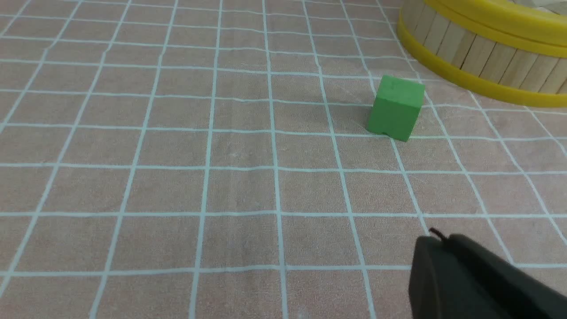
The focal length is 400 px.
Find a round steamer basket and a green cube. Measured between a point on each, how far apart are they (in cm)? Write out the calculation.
Round steamer basket: at (489, 42), depth: about 34.8 cm
Green cube: at (396, 107), depth: about 30.3 cm
Offset in the image plane: about 11.2 cm
Depth offset = 34.8 - 30.3 = 4.5 cm
Distance = sqrt(offset in the image plane^2 + depth offset^2) = sqrt(11.2^2 + 4.5^2) = 12.1 cm
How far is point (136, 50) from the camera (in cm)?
36.4
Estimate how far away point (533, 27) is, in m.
0.33
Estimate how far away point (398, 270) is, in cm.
23.6
